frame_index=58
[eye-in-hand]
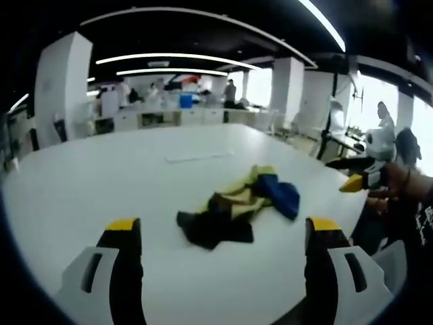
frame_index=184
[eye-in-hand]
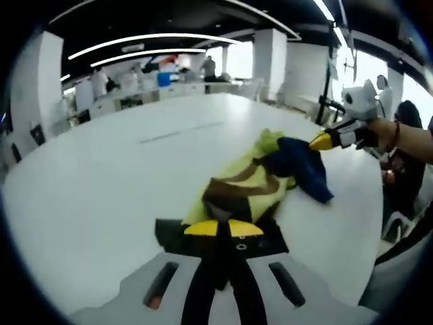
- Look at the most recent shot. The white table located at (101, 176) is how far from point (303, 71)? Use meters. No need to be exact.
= 5.02
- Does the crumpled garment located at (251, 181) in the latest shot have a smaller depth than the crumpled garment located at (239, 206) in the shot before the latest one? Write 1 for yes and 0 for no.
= 1
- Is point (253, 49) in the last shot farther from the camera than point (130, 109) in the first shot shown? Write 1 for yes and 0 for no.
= 1
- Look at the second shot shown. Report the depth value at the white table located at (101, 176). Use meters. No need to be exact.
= 0.23
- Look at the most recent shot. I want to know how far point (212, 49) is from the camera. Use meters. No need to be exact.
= 5.17
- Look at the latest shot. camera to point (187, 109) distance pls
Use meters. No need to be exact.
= 0.64
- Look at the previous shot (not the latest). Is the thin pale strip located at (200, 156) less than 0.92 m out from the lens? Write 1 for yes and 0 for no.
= 1
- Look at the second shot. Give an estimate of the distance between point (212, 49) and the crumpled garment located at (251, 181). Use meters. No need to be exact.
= 7.07
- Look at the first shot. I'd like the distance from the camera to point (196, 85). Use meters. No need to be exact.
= 5.68
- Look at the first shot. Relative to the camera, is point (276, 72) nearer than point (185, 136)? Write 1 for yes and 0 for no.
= 0
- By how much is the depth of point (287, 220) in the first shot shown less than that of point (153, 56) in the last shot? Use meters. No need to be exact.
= 4.23
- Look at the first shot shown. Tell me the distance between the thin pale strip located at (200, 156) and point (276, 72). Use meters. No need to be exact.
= 4.64
